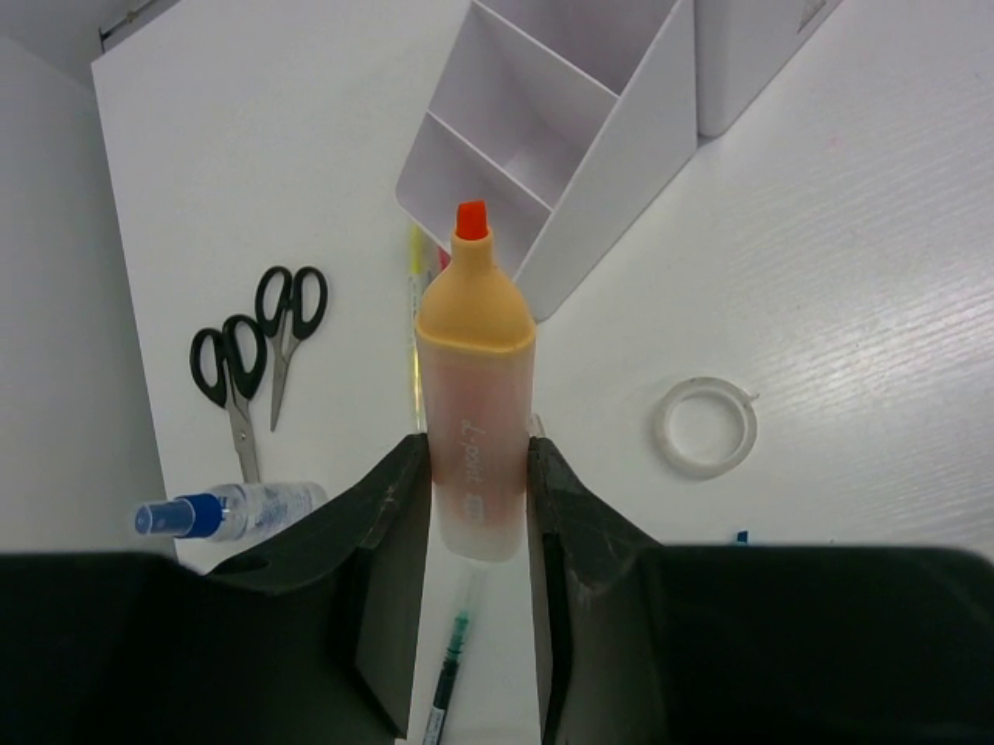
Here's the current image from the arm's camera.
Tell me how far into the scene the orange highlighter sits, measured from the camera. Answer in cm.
10.9 cm

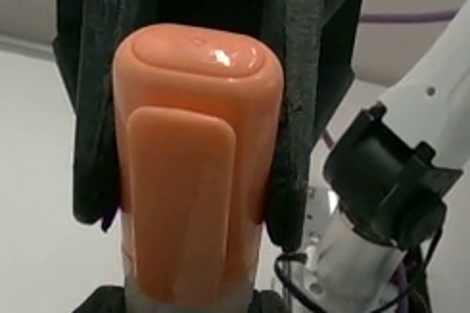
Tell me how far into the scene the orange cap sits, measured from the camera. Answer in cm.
9.8 cm

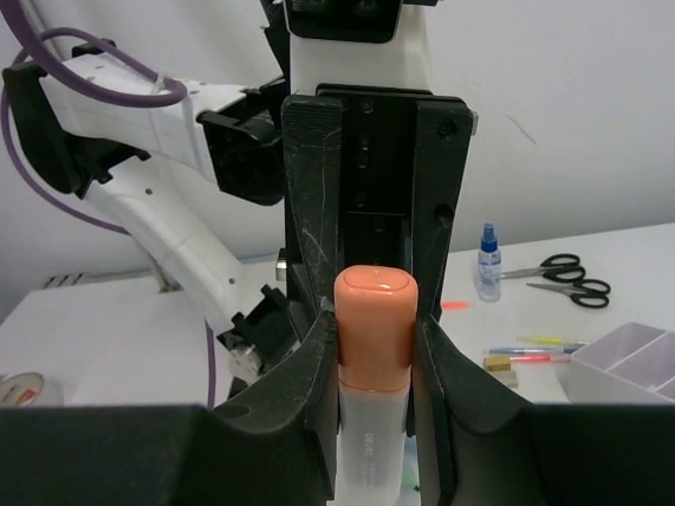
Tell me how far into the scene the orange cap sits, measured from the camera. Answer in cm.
12.6 cm

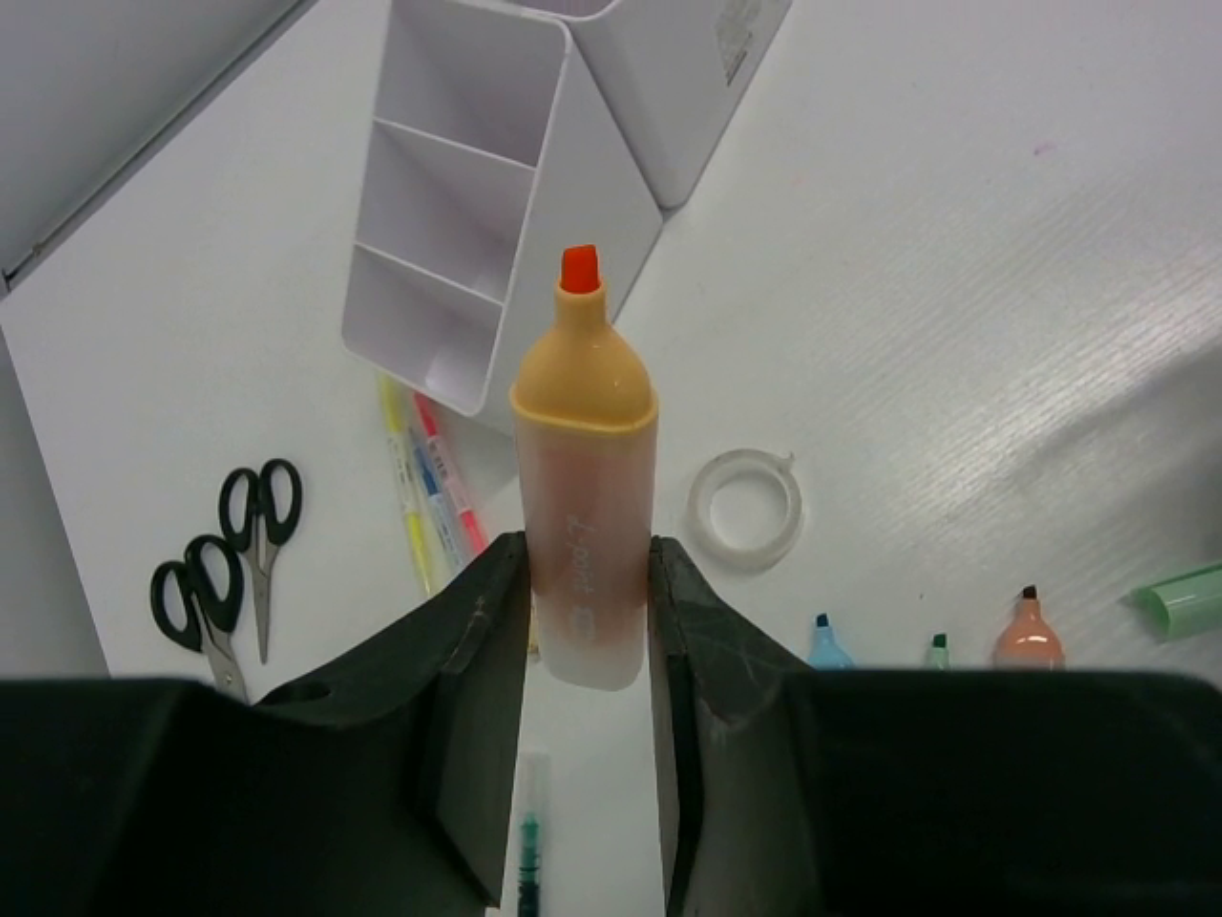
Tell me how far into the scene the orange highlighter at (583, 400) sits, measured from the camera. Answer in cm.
11.0 cm

